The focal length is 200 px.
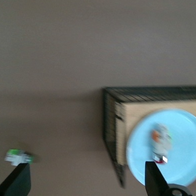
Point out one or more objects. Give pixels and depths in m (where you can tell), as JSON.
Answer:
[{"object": "plate", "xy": [189, 144], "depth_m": 0.434}, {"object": "basket", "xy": [112, 131]}]

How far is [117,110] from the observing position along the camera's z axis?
1.352 feet

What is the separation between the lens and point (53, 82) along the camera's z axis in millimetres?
546

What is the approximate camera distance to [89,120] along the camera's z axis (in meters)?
0.573

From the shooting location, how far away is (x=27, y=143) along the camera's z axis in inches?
22.27

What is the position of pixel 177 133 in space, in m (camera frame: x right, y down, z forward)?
(0.176, 0.078, 0.428)

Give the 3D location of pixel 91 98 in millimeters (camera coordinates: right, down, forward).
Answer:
(-19, 0, 564)

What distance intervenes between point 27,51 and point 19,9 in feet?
0.359

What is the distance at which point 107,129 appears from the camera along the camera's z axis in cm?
55.2

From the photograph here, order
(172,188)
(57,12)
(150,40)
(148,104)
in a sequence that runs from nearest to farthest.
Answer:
1. (172,188)
2. (148,104)
3. (57,12)
4. (150,40)

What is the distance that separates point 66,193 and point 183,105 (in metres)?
0.433

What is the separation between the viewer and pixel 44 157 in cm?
57.7

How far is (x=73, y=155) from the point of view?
585 mm

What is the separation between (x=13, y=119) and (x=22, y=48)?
0.646 ft

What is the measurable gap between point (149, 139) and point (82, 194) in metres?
0.320

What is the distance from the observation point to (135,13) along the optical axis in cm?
53.8

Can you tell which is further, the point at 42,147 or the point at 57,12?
the point at 42,147

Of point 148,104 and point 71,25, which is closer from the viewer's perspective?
point 148,104
